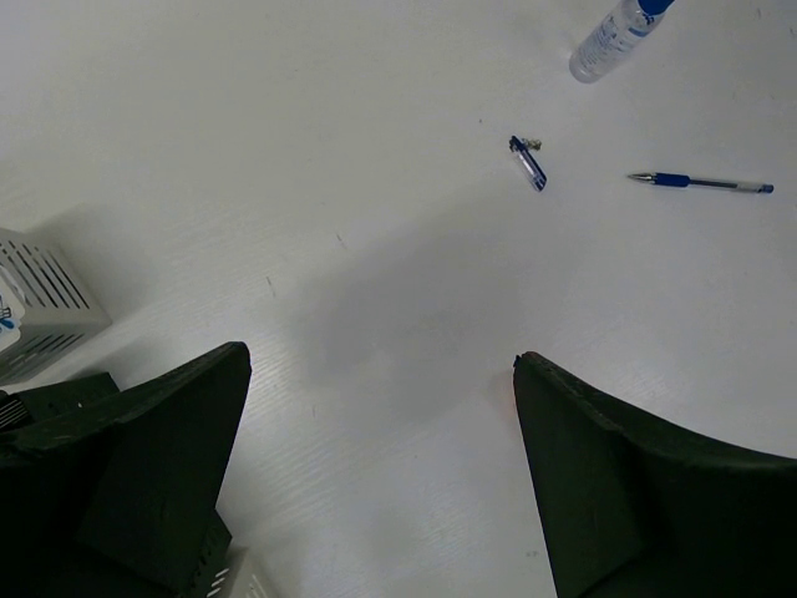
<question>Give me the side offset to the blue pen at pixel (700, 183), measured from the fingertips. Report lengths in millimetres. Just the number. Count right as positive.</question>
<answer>268</answer>
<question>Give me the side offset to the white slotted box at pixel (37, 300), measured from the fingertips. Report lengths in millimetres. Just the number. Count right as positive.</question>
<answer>-208</answer>
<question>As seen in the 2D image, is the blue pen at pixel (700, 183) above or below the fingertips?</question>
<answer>above</answer>
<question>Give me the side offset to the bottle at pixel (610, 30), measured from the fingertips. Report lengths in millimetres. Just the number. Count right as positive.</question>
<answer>160</answer>
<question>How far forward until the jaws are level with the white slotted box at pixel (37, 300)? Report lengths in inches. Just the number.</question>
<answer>3.9</answer>
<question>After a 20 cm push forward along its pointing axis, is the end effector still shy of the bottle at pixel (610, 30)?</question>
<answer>yes</answer>
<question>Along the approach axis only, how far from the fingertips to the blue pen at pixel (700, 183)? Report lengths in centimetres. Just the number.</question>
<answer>27.0</answer>
